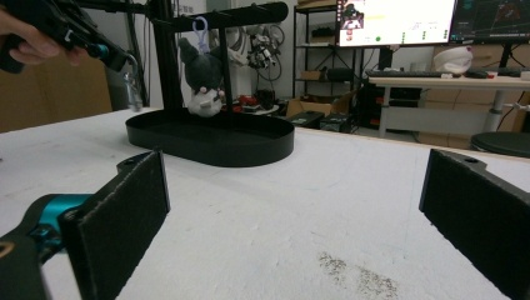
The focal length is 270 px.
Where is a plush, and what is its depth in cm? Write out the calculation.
Pixel: (203, 64)
Opposite edges: (199, 51), (209, 117)
Size in pixels = sqrt((209 - 199)**2 + (117 - 51)**2) = 67 px
Physical size ~ 10.8 cm
Distance = focal length * physical size / size in pixels = 270 * 10.8 / 67 = 43.5 cm
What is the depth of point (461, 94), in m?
2.24
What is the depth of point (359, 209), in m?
0.24
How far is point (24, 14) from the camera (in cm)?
28.0
